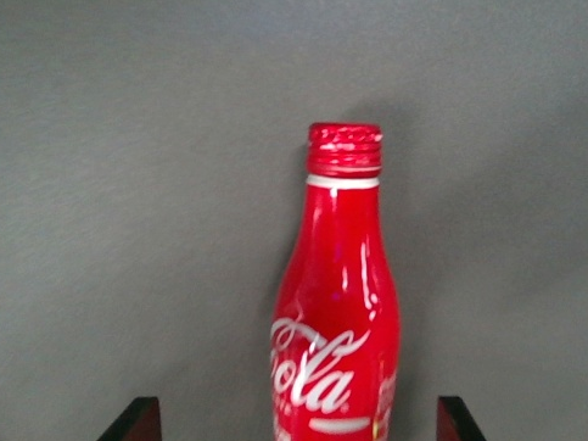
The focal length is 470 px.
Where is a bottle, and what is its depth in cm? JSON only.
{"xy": [335, 325], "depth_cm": 16.5}
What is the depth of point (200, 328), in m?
0.216
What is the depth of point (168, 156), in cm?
19.5
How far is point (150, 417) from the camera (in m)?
0.133
